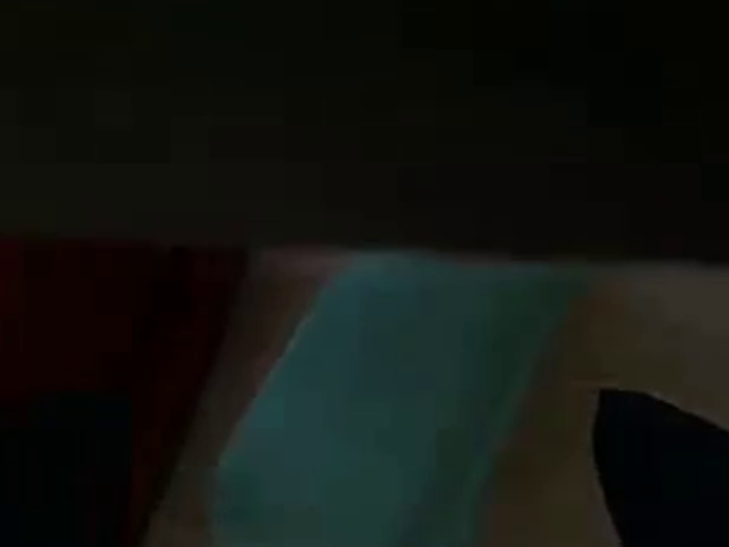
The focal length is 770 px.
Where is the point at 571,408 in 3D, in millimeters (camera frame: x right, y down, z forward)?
(41, 27, 159)

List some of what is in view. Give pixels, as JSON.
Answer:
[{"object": "teal block", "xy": [382, 451]}]

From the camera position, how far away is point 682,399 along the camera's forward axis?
0.515 feet

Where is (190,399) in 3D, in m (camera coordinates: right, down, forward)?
(-0.038, 0.028, 0.165)

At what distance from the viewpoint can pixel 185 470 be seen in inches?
6.29

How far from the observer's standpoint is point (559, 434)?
0.156 m

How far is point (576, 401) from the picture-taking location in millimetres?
159

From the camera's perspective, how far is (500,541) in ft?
0.483

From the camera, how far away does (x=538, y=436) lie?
0.514 ft

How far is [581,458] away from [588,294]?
1.47 inches

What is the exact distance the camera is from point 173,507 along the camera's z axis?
0.156m

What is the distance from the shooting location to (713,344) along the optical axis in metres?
0.162
